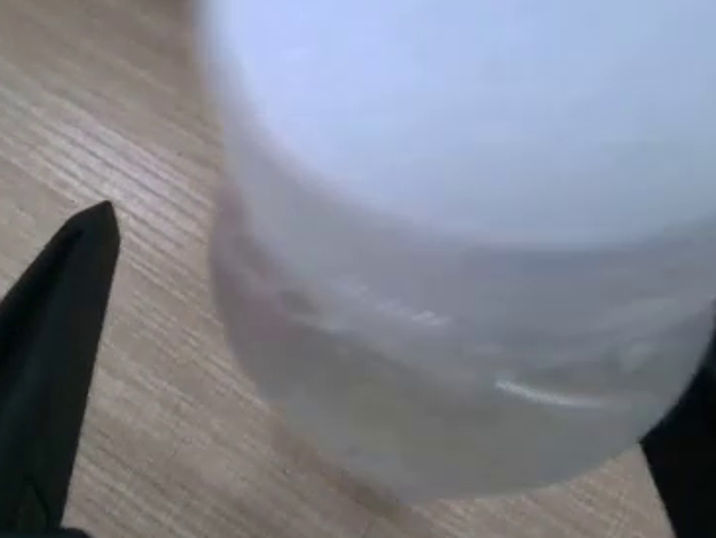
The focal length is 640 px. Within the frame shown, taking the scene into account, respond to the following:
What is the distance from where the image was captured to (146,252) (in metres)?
0.23

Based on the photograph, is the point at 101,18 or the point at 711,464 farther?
the point at 101,18

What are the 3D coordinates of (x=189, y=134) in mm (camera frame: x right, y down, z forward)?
(-66, -53, 246)

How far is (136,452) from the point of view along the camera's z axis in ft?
0.67

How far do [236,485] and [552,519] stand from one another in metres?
0.10

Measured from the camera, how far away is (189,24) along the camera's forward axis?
264 millimetres

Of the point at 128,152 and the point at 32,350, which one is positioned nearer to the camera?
the point at 32,350

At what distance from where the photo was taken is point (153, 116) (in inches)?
9.75

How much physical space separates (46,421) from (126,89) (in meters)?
0.20

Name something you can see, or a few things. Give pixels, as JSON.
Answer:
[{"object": "bottle", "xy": [483, 275]}]

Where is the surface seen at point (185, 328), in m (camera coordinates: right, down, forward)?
(-0.060, 0.021, 0.221)

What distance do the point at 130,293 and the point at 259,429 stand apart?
6.6cm

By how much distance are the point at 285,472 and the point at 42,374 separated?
139 millimetres

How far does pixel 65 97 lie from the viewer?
0.811ft

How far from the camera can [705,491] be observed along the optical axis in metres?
0.09

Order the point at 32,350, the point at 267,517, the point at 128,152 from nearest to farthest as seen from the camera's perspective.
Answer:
the point at 32,350 < the point at 267,517 < the point at 128,152

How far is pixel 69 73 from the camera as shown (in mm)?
251

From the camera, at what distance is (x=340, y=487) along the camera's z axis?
0.21 metres
